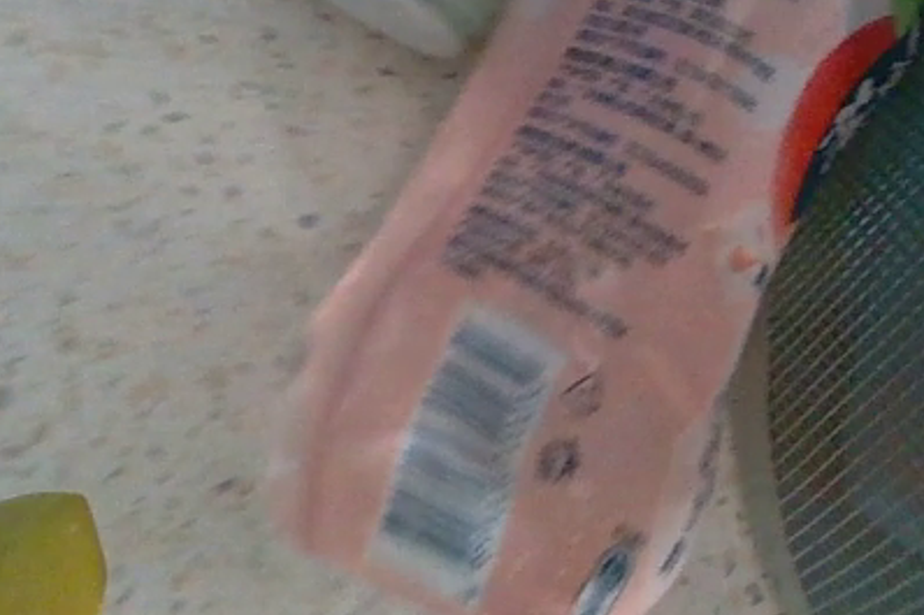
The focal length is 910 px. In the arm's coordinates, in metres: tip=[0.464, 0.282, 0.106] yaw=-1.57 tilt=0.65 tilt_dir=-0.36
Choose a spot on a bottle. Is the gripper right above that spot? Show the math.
Bottle: at (497, 453)
Spot straight below the gripper: (464, 492)
Gap right in the image ≈ 0.005 m
Gap up in the image ≈ 0.005 m
Image right, in the arm's axes = (cos(yaw), sin(yaw)) = (cos(-1.57), sin(-1.57)) = (0.001, -1.000)
Image up, in the arm's axes = (-sin(yaw), cos(yaw)) = (1.000, 0.001)
Move = gap right × image right + gap up × image up = 0.005 × (0.001, -1.000) + 0.005 × (1.000, 0.001) = (0.005, -0.005) m
Target = tip + move = (0.464, 0.282) + (0.005, -0.005) = (0.469, 0.277) m
Distance to move = √(0.005² + (-0.005)²) = 0.007 m
Lined up (within 0.02 m)? 0.007 < 0.02, so yes
